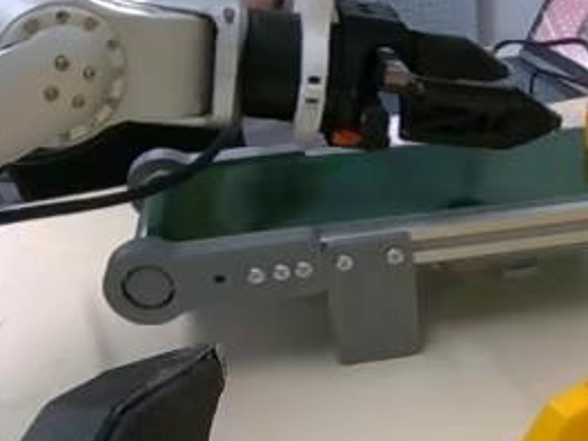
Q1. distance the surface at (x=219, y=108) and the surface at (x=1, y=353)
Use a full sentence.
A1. Going straight from the surface at (x=219, y=108) to the surface at (x=1, y=353) covers 193 mm.

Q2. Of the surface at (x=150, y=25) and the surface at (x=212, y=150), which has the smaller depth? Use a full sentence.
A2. Of the two, the surface at (x=150, y=25) and the surface at (x=212, y=150), the one nearest the camera is the surface at (x=150, y=25).

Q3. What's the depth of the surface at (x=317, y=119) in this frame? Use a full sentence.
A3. From the lens, the surface at (x=317, y=119) is about 429 mm away.

